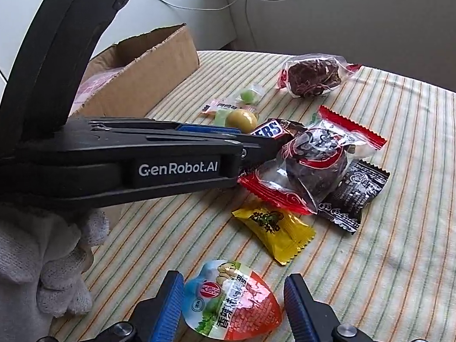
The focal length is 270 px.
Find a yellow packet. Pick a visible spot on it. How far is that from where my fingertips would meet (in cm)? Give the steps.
Where the fingertips would meet: pixel (233, 284), depth ≈ 12.9 cm
Yellow packet: pixel (283, 233), depth ≈ 14.5 cm
Forward = object depth - fingertip depth = 14.5 - 12.9 = 1.6 cm
Right of the fingertips ≈ 2.8 cm
Down from the fingertips ≈ -2.4 cm
Distance = √(forward² + right² + down²) = √(1.6² + 2.8² + (-2.4)²) = 4.0 cm
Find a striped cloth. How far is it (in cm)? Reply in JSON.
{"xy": [434, 240], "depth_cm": 12.2}
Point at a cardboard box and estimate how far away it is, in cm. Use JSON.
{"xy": [132, 74], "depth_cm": 22.5}
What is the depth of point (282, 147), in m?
0.169
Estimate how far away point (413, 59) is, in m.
0.439
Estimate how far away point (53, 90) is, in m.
0.065
